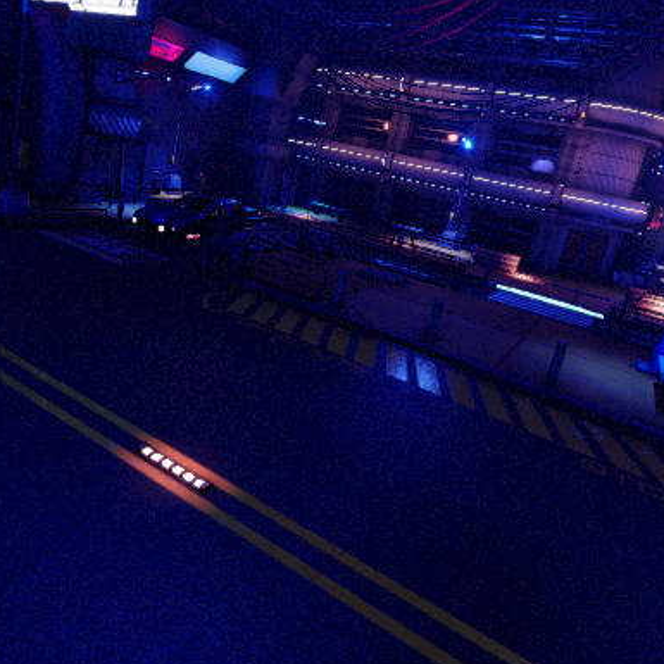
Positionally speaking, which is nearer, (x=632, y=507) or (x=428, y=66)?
(x=632, y=507)

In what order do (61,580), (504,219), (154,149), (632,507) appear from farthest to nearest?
1. (504,219)
2. (154,149)
3. (632,507)
4. (61,580)

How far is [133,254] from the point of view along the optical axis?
16780 mm

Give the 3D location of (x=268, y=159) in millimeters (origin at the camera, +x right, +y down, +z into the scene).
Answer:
(-4039, -10915, 33500)

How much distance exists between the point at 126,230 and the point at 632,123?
976 inches

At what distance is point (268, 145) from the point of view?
108 feet

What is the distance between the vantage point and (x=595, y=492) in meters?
9.13

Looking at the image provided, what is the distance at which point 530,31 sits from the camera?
21802mm

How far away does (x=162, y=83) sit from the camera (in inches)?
1118

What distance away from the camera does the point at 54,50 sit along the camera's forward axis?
19.6m

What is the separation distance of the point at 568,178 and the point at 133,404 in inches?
1079

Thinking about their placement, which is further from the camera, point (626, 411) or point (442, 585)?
point (626, 411)

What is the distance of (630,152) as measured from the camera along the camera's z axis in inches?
1132

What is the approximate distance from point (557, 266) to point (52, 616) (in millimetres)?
30605

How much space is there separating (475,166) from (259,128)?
43.7ft

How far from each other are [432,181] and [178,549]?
29.5m

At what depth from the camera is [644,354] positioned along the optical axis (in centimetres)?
1756

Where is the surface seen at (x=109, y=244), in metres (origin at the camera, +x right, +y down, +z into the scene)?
(-7.22, -2.90, 17.37)

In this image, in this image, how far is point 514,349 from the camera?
593 inches

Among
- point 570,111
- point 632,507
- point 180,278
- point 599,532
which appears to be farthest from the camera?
point 570,111

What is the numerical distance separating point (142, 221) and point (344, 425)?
1289cm

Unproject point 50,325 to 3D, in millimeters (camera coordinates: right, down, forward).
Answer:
(-5463, -173, 10526)
